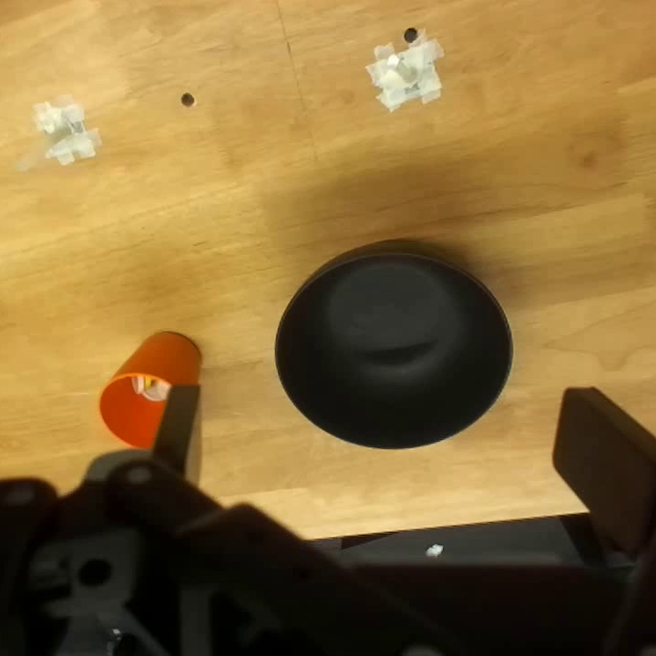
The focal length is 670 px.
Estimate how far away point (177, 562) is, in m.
0.10
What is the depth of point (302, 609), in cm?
7.8
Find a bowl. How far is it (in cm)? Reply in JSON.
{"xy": [394, 354], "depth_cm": 55.8}
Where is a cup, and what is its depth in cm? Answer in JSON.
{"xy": [162, 360], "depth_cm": 53.7}
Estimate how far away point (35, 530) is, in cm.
10.0
